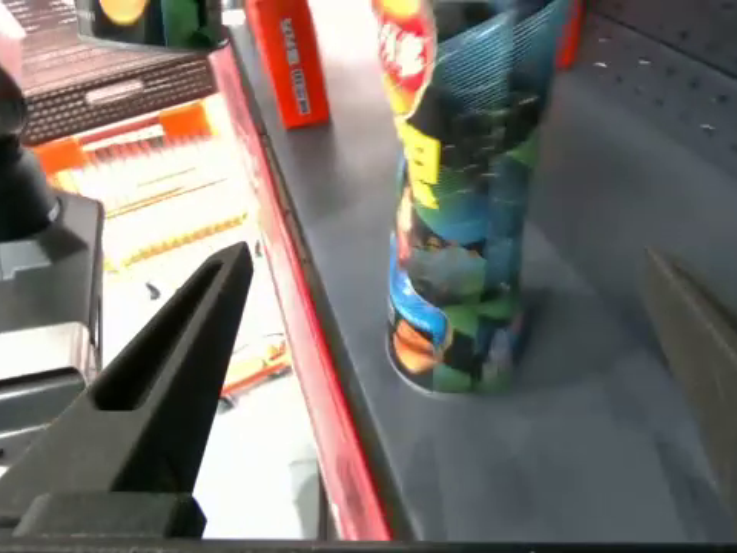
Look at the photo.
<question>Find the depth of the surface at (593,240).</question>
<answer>The camera's distance to the surface at (593,240) comes out to 30.2cm.</answer>
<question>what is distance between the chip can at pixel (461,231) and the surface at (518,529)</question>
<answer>The segment joining the chip can at pixel (461,231) and the surface at (518,529) has a length of 12.1cm.</answer>
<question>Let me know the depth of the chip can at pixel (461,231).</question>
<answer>The chip can at pixel (461,231) lies at roughly 17.4cm from the camera.</answer>
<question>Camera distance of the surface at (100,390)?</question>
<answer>From the viewpoint of this photo, the surface at (100,390) is 8.2cm away.</answer>
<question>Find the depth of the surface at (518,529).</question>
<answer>The surface at (518,529) sits 19.3cm from the camera.</answer>
